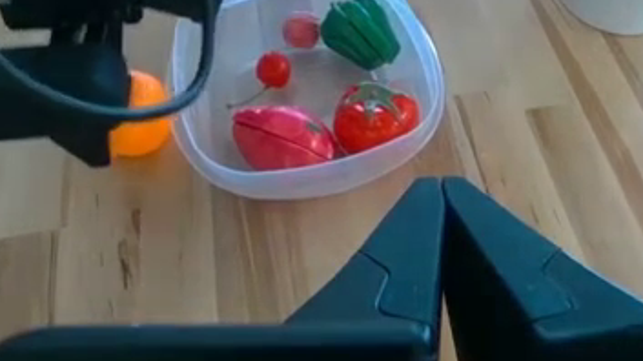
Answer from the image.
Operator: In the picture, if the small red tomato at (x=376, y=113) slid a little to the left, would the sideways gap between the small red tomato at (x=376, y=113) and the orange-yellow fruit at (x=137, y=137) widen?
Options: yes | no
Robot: no
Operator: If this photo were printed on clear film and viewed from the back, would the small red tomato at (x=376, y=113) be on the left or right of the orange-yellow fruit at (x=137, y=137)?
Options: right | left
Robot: left
